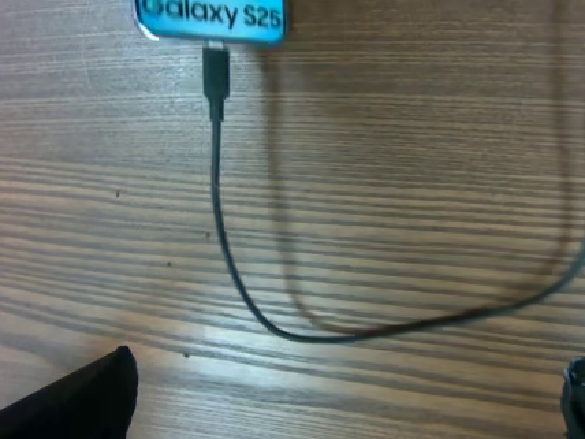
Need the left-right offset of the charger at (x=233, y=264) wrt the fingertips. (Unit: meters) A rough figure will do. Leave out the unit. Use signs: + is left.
+0.07
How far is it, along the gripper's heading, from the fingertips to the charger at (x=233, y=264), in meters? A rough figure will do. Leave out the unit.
0.15
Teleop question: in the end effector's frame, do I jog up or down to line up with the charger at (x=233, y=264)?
down
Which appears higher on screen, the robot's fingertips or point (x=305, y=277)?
point (x=305, y=277)
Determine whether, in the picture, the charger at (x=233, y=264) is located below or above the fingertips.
above
